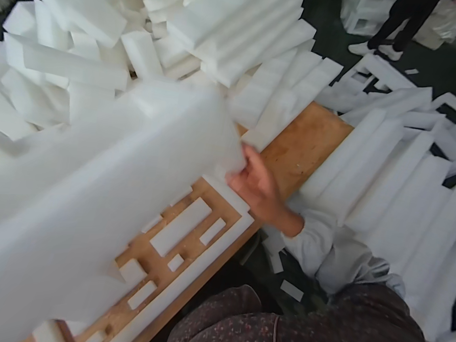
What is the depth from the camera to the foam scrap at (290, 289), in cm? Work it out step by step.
Edge pixels: (281, 283), (302, 297)
Actual size across the line of sight ≈ 13.3 cm
Size in pixels = sqrt((302 - 281)^2 + (297 - 283)^2) = 25 px
Focal length ≈ 200 px
Depth = focal length * actual size / size in pixels = 200 * 13.3 / 25 = 106.4 cm
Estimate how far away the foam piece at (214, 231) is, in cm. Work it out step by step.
Edge pixels: (201, 242), (223, 220)
Actual size across the line of sight ≈ 8.5 cm
Size in pixels = sqrt((223 - 201)^2 + (242 - 220)^2) = 31 px
Depth = focal length * actual size / size in pixels = 200 * 8.5 / 31 = 54.8 cm
